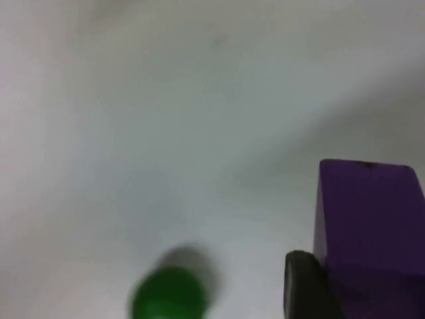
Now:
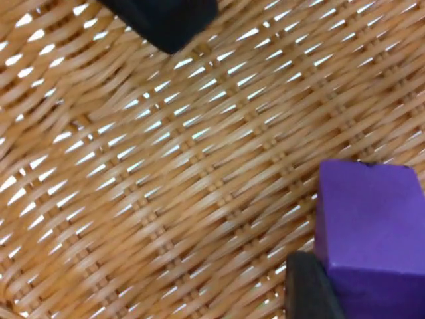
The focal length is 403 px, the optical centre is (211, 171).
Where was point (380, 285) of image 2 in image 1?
moved
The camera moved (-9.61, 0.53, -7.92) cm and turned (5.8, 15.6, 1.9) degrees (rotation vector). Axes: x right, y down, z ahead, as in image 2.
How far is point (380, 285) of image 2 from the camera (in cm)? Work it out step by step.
Match in image 1: it moved, so can't triangulate
Depth by eye: about 10.1 cm
